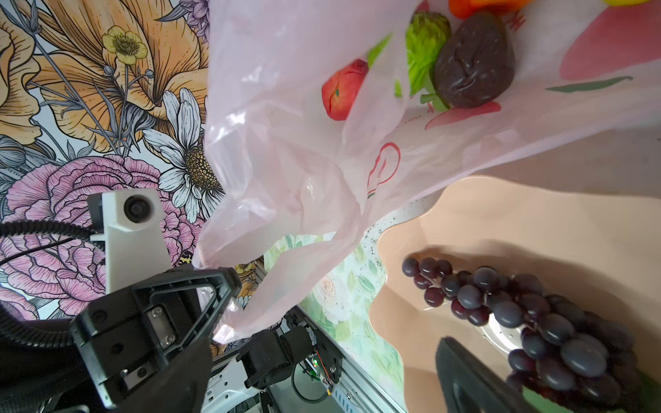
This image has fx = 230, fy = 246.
distance from the surface at x=443, y=71 to the surface at x=284, y=360 is roughly 46.4 centimetres
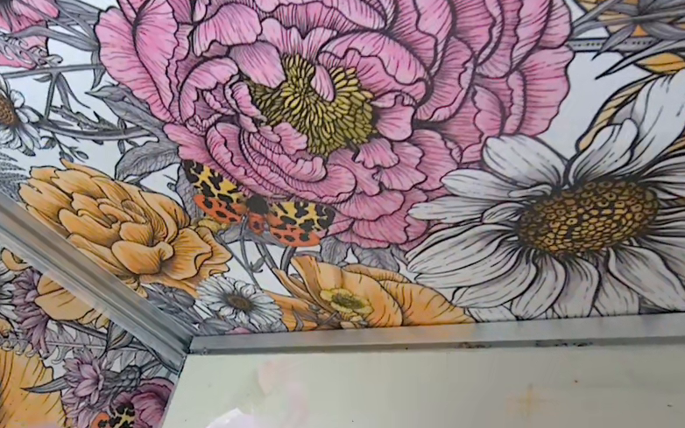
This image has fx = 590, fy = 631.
distance from the surface at x=544, y=312 to the surface at x=387, y=333 is roughly 17.9 centimetres
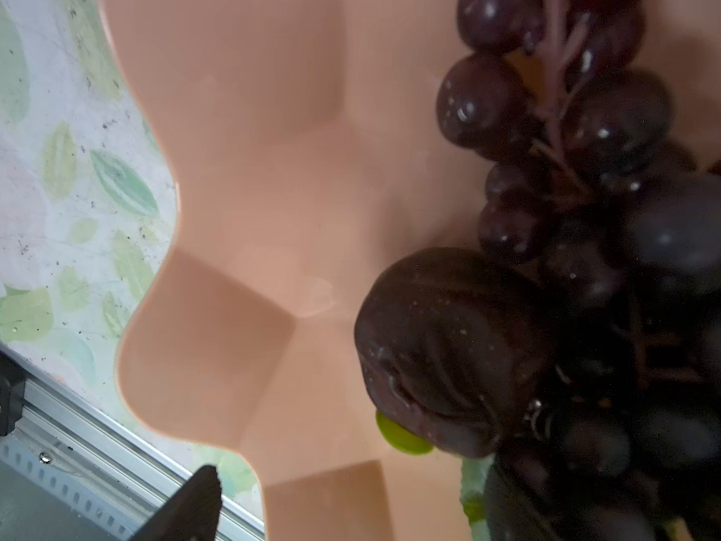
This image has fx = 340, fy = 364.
distance from the surface at x=484, y=69 to the surface at x=431, y=459 is roughly 13.4 centimetres
